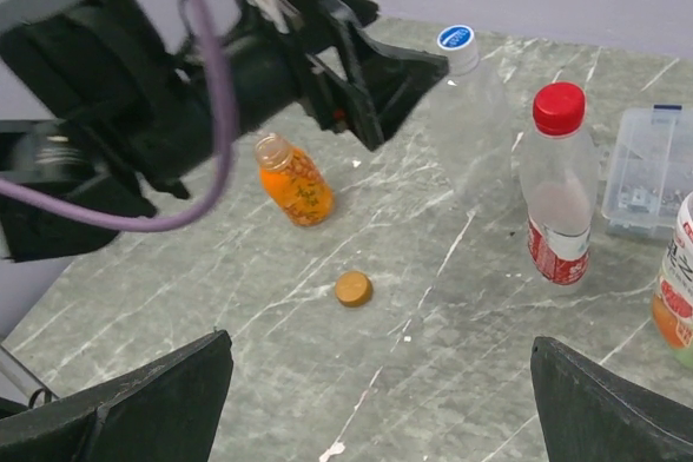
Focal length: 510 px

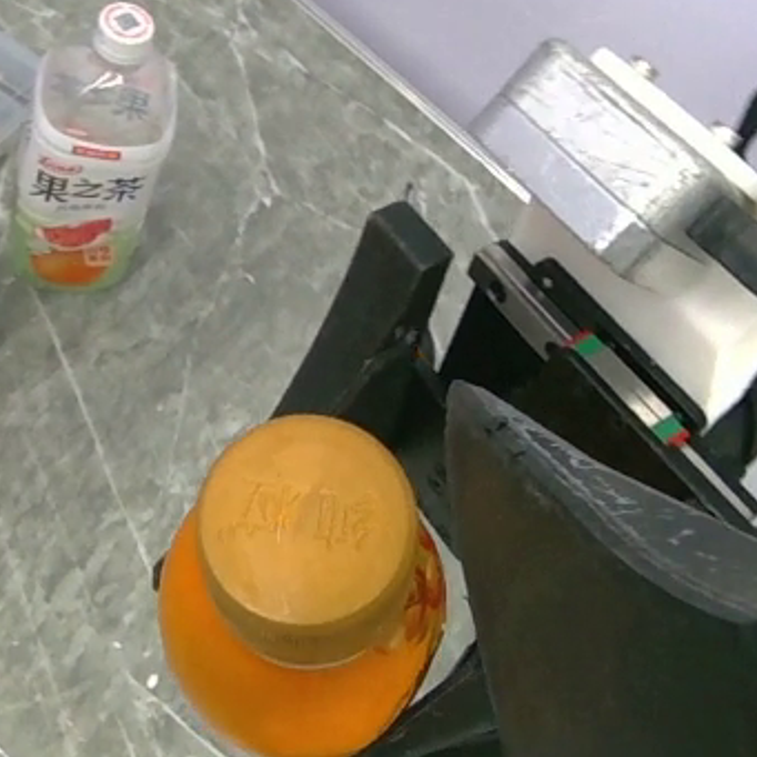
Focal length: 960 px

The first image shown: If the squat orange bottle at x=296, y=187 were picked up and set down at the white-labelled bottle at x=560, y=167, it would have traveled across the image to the right.
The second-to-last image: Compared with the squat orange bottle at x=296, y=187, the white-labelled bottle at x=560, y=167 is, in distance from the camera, closer.
